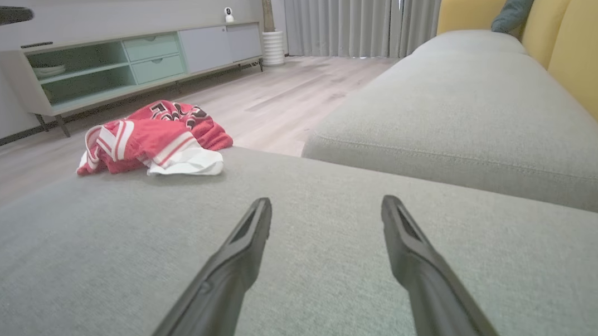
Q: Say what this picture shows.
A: A gripper's two fingers reach over a grey upholstered surface with a crumpled red and white garment on it, in a living room.
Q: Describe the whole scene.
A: This is a living room seen from just above a grey upholstered seat, with two dark gripper fingers in the foreground and a red and white garment lying near the seat's edge. A low cabinet stands along the wall on the left, and a sofa with a yellow back runs along the right. Pale wood flooring leads to grey curtains and a white plant pot at the far end.
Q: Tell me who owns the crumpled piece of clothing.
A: Can't tell from the photo.
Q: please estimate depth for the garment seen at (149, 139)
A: Roughly 36.7cm.
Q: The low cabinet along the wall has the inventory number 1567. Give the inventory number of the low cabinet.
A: The low cabinet's inventory number is 1567.
